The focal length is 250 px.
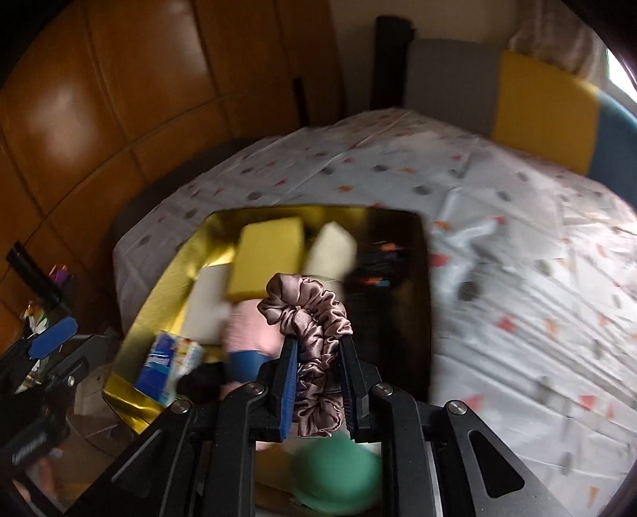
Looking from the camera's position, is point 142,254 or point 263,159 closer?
point 142,254

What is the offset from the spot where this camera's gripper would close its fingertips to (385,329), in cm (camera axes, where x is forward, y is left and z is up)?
(3.9, -4.9, -0.1)

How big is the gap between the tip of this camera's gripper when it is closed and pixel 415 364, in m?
0.077

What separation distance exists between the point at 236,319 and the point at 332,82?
1.366m

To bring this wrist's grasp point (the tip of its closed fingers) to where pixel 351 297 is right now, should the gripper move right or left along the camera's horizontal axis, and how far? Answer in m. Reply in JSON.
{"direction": "right", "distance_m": 0.027}

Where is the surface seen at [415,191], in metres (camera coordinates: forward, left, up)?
(0.342, -0.153, 0.135)

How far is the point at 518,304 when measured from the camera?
199mm

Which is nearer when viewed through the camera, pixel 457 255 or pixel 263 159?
pixel 457 255

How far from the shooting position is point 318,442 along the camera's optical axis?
132 mm

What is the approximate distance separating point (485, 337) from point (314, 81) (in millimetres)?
1289

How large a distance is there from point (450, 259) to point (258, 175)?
15.46 inches

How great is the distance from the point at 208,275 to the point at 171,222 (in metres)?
0.245

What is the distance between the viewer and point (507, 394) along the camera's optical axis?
0.488 ft

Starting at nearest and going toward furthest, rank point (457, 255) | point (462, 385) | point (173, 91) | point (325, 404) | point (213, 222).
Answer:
point (325, 404) → point (462, 385) → point (457, 255) → point (213, 222) → point (173, 91)

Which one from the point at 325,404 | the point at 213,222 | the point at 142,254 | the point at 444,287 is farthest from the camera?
the point at 142,254

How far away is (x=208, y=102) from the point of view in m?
0.666

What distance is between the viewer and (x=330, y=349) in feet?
0.356

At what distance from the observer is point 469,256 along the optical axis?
0.825 ft

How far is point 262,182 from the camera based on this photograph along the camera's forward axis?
43.8 cm

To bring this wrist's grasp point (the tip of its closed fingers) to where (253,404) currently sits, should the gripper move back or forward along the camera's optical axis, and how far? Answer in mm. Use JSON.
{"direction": "back", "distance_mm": 60}

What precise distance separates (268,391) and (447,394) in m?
0.162

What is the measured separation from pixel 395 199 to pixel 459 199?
10.4 cm

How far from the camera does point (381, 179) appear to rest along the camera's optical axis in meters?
0.376

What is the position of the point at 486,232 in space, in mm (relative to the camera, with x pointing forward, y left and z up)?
(270, -230, 62)

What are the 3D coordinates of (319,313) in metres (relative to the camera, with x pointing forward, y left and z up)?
(0.117, -0.001, -0.017)

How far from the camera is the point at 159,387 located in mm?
172

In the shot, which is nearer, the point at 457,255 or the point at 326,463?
the point at 326,463
